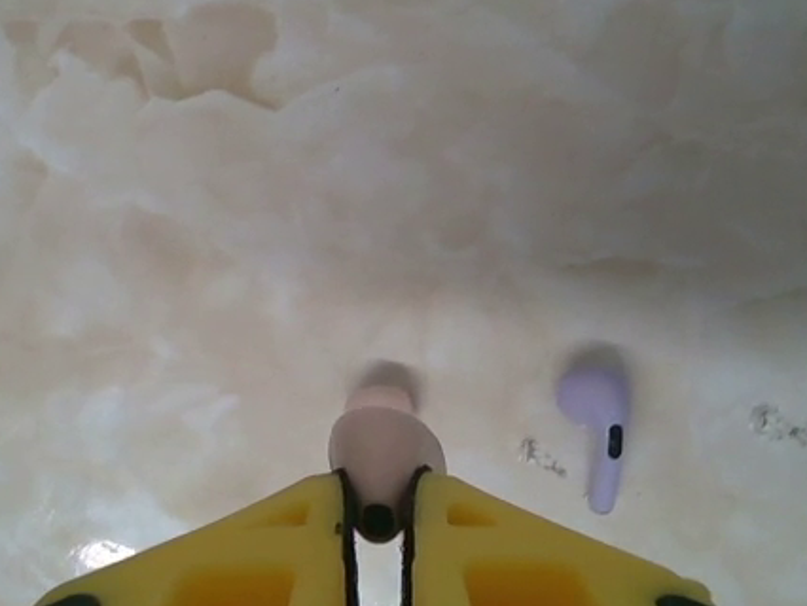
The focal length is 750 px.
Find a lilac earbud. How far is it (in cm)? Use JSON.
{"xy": [599, 419], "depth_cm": 16.1}
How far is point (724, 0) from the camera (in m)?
0.171
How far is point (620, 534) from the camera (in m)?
0.170
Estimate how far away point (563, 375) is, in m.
0.173
